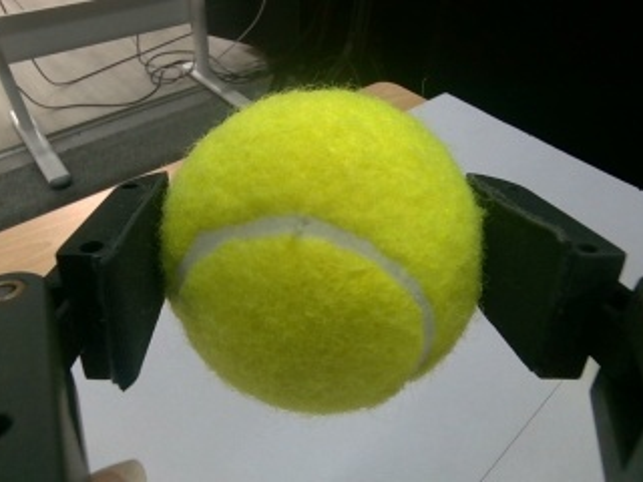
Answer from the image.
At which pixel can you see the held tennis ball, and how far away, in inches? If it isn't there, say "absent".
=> (x=318, y=246), 3.0 in
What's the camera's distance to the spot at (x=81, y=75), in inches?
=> 75.2 in
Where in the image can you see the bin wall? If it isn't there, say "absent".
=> absent
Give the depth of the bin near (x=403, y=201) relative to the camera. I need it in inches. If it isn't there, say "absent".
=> absent
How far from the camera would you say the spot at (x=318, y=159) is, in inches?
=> 3.1 in
